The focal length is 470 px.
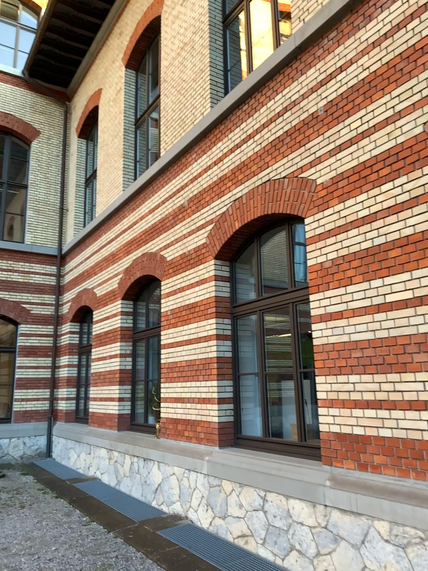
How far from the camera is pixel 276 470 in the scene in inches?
182

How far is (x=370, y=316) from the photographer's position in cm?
396

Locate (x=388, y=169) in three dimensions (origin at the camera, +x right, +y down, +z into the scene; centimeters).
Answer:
(146, -92, 397)

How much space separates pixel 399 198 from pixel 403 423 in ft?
5.81

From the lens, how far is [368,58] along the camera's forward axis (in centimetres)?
429

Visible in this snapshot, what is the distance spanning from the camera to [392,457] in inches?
145

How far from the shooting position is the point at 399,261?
3.79 meters

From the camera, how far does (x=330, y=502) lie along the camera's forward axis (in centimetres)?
400

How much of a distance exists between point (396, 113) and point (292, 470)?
3.32 metres

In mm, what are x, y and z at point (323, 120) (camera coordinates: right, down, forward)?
(1084, -1564, 4664)

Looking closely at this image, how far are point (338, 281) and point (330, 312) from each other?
0.30 m

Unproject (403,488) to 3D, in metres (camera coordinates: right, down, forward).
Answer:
(1.41, 1.55, 3.51)

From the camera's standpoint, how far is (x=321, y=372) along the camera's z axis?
4359 mm

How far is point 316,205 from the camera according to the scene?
4633 millimetres

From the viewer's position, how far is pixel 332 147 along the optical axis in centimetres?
453
